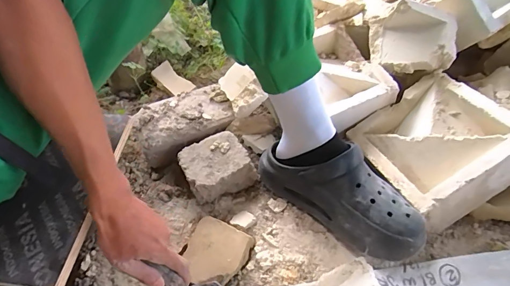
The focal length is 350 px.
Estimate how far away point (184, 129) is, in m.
0.629
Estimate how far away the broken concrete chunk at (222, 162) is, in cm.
59.7
